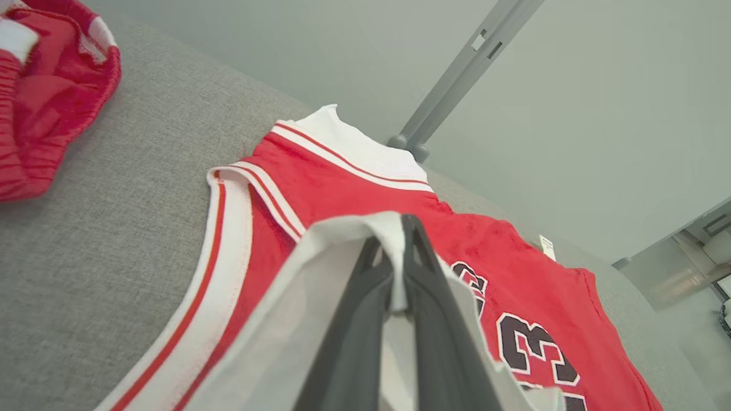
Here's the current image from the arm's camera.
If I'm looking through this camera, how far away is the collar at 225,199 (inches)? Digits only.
7.5
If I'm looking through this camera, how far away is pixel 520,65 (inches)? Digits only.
22.5
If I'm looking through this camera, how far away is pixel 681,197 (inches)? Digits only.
32.4
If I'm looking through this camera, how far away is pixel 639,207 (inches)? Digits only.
33.3
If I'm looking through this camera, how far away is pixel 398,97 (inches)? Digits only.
24.8
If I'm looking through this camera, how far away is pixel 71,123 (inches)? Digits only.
6.3
